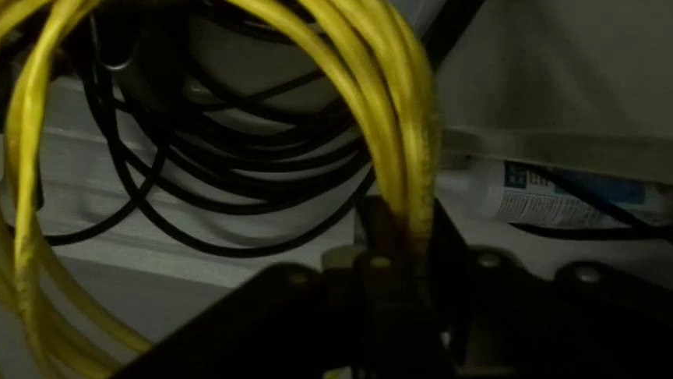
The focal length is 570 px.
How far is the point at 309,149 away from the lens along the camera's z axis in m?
0.310

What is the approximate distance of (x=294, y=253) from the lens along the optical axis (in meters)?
0.339

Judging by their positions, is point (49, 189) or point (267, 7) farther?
point (49, 189)

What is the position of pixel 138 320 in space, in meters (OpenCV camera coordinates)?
(-0.124, 0.082, 0.348)

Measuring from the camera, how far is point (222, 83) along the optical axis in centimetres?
30.9

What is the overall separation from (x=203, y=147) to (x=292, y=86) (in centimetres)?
6.1

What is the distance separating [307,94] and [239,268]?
0.369ft

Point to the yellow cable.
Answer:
[393,100]

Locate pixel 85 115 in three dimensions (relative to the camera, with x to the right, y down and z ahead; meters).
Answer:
(-0.147, -0.043, 0.324)

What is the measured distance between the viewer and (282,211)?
33.4 centimetres

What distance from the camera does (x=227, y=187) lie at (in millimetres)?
320

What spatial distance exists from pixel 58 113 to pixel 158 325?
142mm

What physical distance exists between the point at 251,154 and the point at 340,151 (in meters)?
0.048

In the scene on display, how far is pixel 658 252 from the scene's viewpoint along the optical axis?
1.089ft

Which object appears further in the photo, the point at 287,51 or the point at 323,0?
the point at 287,51

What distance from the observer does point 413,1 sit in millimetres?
283

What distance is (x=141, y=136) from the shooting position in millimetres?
316
